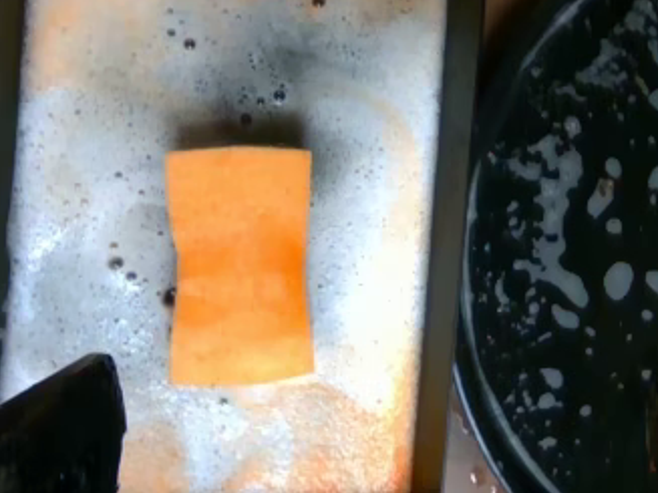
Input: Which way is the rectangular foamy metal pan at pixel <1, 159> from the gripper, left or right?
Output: left
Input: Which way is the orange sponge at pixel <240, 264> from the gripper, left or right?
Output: left
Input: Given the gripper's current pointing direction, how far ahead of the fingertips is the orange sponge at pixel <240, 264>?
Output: about 13.9 cm
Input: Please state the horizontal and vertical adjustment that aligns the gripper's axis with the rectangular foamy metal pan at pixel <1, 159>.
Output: left by 14.8 cm; down by 3.8 cm
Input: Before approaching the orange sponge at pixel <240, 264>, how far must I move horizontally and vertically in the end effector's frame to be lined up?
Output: left by 5.6 cm; down by 7.6 cm
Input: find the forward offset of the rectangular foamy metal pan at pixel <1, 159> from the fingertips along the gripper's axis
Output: about 15.4 cm
